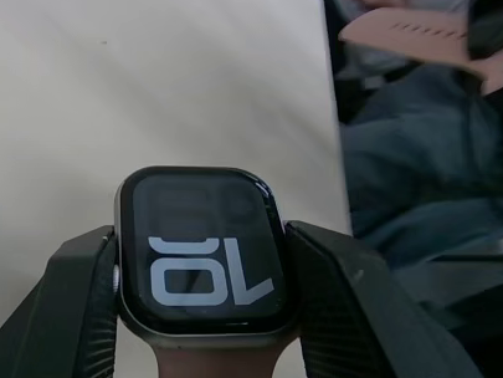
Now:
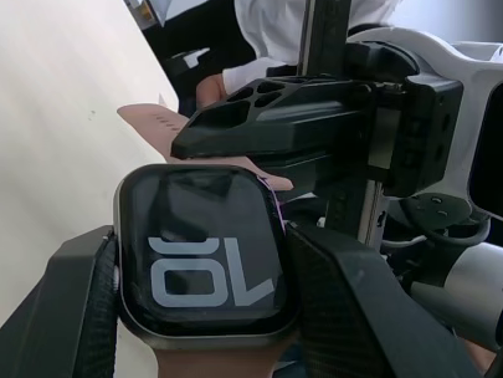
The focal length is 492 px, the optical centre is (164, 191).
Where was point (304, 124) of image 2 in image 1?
out of view
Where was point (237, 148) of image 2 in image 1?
moved
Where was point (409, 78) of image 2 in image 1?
out of view
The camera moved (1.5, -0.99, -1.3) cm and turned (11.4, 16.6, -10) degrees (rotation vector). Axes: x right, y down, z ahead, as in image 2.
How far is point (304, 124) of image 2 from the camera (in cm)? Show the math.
In image 1: out of view, so can't triangulate
Depth by eye ~ 12.8 cm
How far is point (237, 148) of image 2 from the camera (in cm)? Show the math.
In image 1: it moved, so can't triangulate
Depth by eye ~ 11.8 cm
